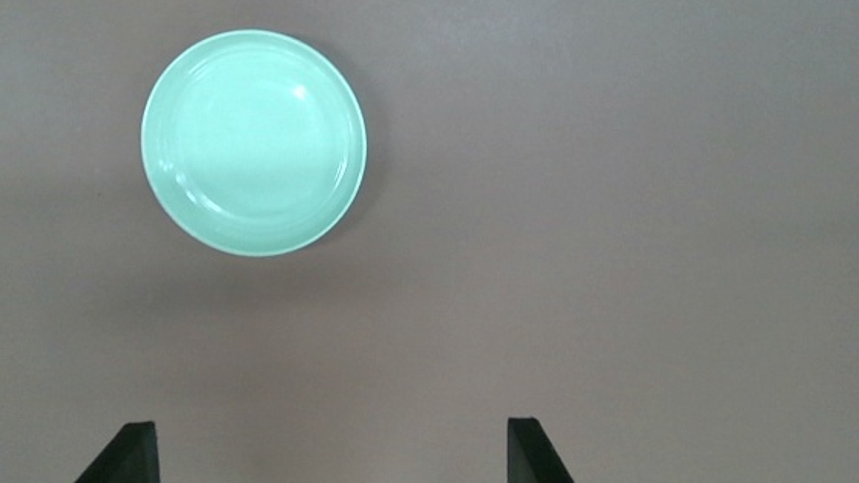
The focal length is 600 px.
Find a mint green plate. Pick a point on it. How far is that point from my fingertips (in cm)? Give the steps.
Where the fingertips would meet: pixel (332, 430), depth ≈ 16.4 cm
Mint green plate: pixel (253, 126), depth ≈ 53.9 cm
Forward = object depth - fingertip depth = 53.9 - 16.4 = 37.5 cm
Right of the fingertips ≈ -9.6 cm
Down from the fingertips ≈ -13.9 cm
Distance = √(forward² + right² + down²) = √(37.5² + (-9.6)² + (-13.9)²) = 41.1 cm
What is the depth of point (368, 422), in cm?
60.2
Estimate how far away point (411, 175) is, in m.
0.548
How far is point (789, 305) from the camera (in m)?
0.567
